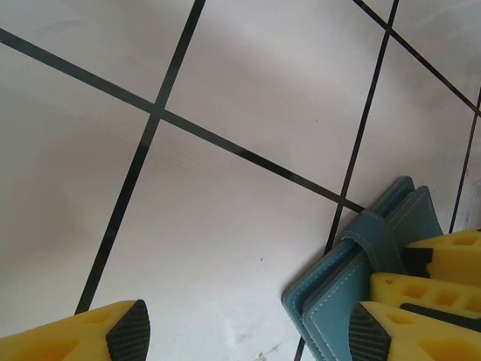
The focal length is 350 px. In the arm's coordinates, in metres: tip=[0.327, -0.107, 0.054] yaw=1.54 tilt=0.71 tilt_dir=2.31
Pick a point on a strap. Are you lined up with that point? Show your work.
Strap: at (379, 244)
Spot straight below the gripper: (184, 280)
Error right in the image: about 0.091 m
Error up in the image: about 0.010 m
Image right, in the arm's axes = (cos(yaw), sin(yaw)) = (cos(1.54), sin(1.54)) = (0.031, 1.000)
Image up, in the arm's axes = (-sin(yaw), cos(yaw)) = (-1.000, 0.031)
Move = error right * image right + error up * image up = 0.091 * (0.031, 1.000) + 0.010 * (-1.000, 0.031) = (-0.007, 0.091) m
Goal = tip + move = (0.327, -0.107) + (-0.007, 0.091) = (0.320, -0.016) m
Length of the move = sqrt((-0.007)^2 + 0.091^2) = 0.091 m
Lined up (within 0.02 m)? 0.091 >= 0.02, so no
